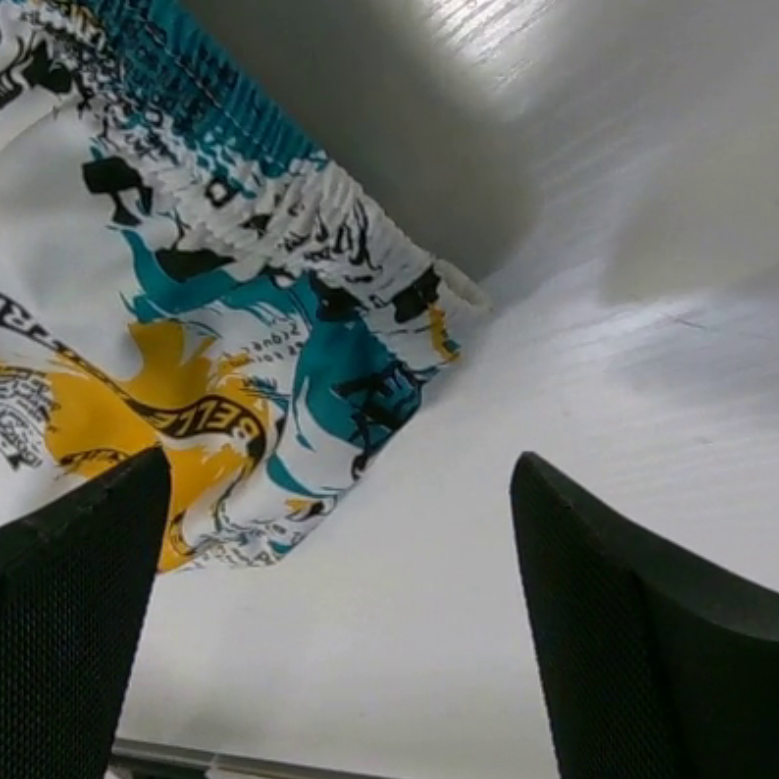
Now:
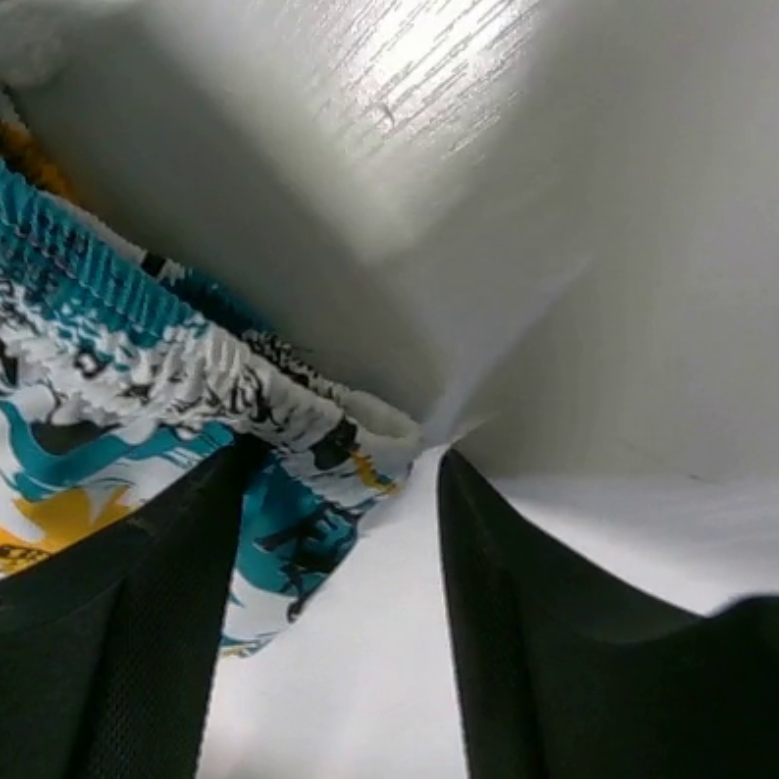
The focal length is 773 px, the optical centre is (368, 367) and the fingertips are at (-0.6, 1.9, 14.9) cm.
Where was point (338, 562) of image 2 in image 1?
[402, 421]
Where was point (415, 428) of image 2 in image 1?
[486, 299]
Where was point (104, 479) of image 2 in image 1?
[198, 324]
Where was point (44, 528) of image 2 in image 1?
[144, 358]
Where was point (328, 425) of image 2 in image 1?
[416, 272]
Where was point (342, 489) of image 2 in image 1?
[412, 348]
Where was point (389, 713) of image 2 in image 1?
[375, 616]
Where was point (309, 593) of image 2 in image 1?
[374, 447]
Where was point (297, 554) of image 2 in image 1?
[366, 404]
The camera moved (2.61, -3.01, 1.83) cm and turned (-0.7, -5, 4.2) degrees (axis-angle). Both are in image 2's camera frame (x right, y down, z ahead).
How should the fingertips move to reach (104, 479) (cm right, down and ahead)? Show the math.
Same point in image 1: (198, 324)
Lens distortion: small
With the camera's turn undone = (198, 324) rotated by (0.7, 5, -4.2) degrees = (264, 325)
Disparity in x = 264 - 104 = 160 px
Pixels from centre = 264 - 368 = -104 px
Depth = (focal length * move right - pixels from centre * move ahead) / disparity = (773 * 2.61 - (-104) * 1.83) / 160 = (2017.53 - (-190.32)) / 160 = 2207.85 / 160 = 13.8 cm
Right of the camera = (x - centre x) * depth / focal length = (104 - 368) * 13.8 / 773 = -4.7 cm
Down from the camera = (y - centre y) * depth / focal length = (479 - 367) * 13.8 / 773 = 2.0 cm
Offset = (right, down, depth) - fingertips = (-4.7, 2.0, 13.8) - (-0.6, 1.9, 14.9) = (-4.1, 0.1, -1.1) cm
Would closing now pinch that exact spot? maybe
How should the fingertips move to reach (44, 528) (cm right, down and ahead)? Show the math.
Same point in image 1: (144, 358)
Lens distortion: small
With the camera's turn undone = (144, 358) rotated by (0.7, 5, -4.2) degrees = (215, 362)
Disparity in x = 215 - 44 = 171 px
Pixels from centre = 215 - 368 = -153 px
Depth = (focal length * move right - pixels from centre * move ahead) / disparity = (773 * 2.61 - (-153) * 1.83) / 171 = (2017.53 - (-279.99)) / 171 = 2297.52 / 171 = 13.4 cm
Right of the camera = (x - centre x) * depth / focal length = (44 - 368) * 13.4 / 773 = -5.6 cm
Down from the camera = (y - centre y) * depth / focal length = (528 - 367) * 13.4 / 773 = 2.8 cm
Offset = (right, down, depth) - fingertips = (-5.6, 2.8, 13.4) - (-0.6, 1.9, 14.9) = (-5.0, 0.9, -1.5) cm
Would closing now pinch that exact spot? no
